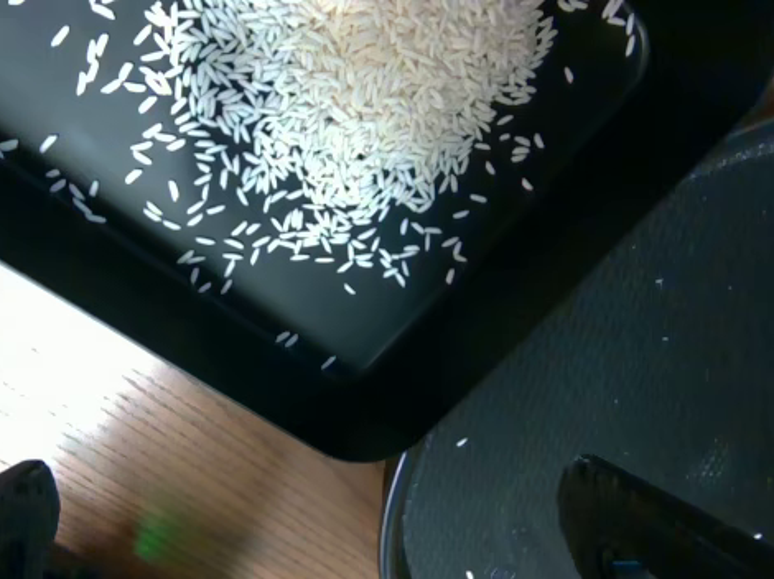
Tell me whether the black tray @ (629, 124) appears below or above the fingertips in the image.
Above

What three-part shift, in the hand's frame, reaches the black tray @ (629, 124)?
Right 4.4 inches, up 1.8 inches, forward 4.8 inches

